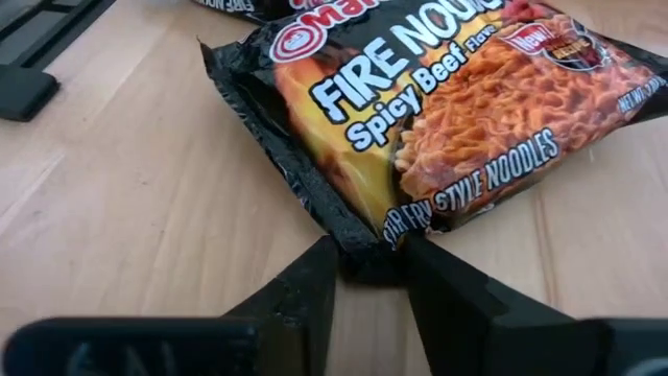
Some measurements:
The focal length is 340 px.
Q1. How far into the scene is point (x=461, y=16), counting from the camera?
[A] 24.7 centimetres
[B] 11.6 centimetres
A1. B

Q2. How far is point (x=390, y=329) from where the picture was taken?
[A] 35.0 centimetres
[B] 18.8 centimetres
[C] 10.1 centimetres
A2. C

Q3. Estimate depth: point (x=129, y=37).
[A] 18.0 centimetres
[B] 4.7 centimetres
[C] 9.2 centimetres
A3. A

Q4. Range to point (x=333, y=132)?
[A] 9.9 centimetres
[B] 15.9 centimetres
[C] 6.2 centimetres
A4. A

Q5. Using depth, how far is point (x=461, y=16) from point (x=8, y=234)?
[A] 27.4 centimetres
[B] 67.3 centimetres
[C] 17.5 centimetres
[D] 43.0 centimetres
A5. C

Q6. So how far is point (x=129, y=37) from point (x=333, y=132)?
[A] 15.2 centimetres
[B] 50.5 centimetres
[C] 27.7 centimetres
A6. A

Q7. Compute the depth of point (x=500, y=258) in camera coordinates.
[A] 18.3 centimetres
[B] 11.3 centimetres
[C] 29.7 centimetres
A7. B

